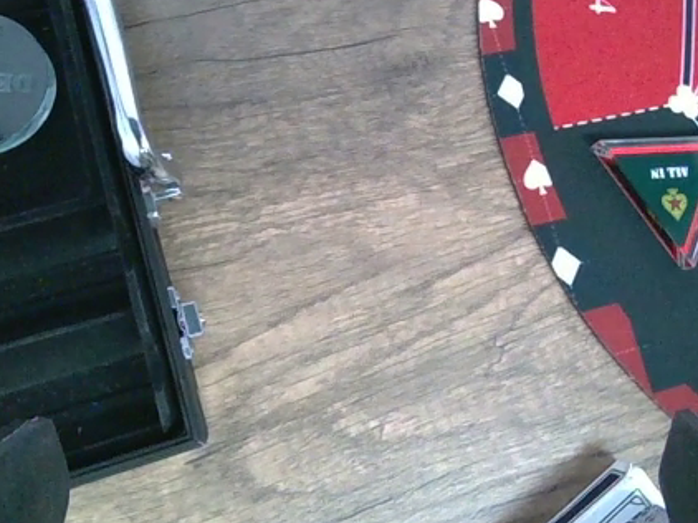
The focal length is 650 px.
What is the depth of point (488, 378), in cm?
27.6
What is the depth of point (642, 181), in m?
0.30
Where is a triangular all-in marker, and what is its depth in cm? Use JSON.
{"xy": [672, 179], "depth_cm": 29.9}
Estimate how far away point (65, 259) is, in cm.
24.9
